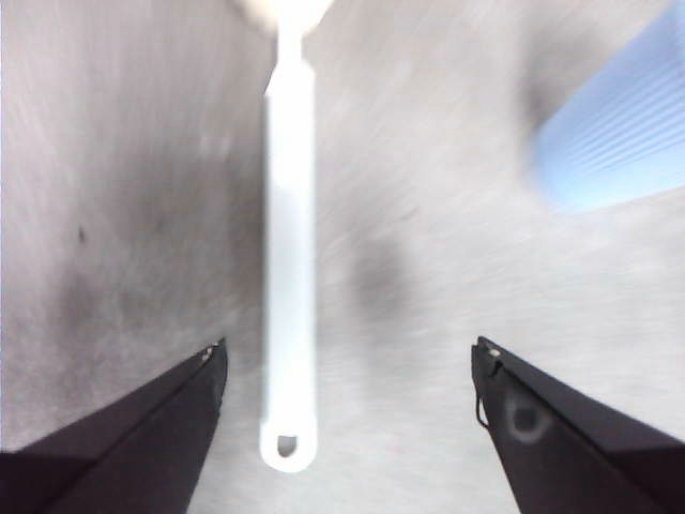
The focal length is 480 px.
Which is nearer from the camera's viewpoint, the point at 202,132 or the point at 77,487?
the point at 77,487

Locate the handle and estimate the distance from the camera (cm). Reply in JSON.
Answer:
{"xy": [290, 269], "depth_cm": 21.1}

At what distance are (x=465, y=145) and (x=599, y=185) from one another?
0.233 ft

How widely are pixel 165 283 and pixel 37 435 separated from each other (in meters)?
0.07

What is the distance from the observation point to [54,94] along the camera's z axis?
7.96 inches

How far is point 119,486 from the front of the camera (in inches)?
3.22

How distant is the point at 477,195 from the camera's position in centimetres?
26.2

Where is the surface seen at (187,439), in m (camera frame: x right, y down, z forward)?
(-0.035, 0.040, 0.106)

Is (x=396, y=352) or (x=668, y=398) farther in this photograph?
(x=668, y=398)

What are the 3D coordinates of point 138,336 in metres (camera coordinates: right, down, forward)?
(-0.083, 0.031, 0.191)

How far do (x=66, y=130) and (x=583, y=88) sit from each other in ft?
0.78

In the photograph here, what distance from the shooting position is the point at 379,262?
0.765ft

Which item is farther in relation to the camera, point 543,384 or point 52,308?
point 52,308

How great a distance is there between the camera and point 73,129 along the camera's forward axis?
202mm

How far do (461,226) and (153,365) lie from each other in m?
0.16

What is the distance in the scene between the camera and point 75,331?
7.25 inches

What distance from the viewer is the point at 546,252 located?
268 millimetres

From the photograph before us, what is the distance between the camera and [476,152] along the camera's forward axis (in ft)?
0.88
